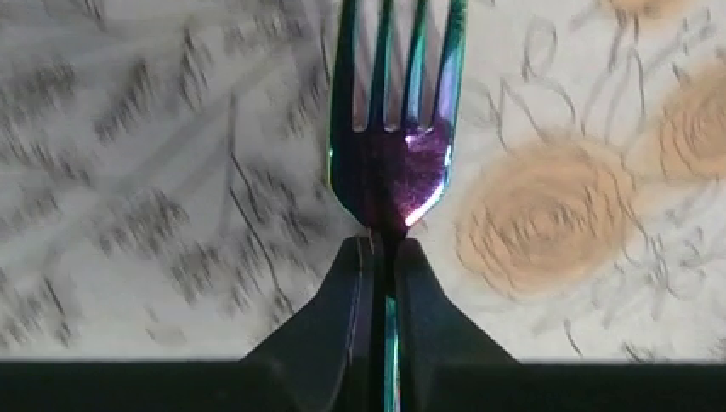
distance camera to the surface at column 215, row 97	0.130 metres
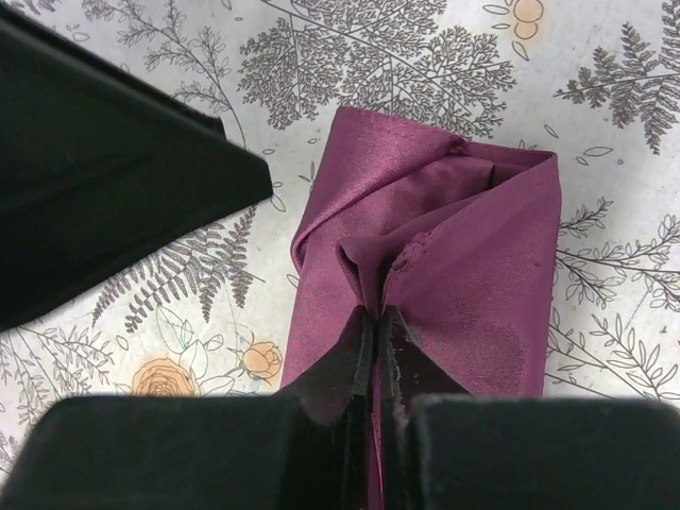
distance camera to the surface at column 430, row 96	0.180 metres
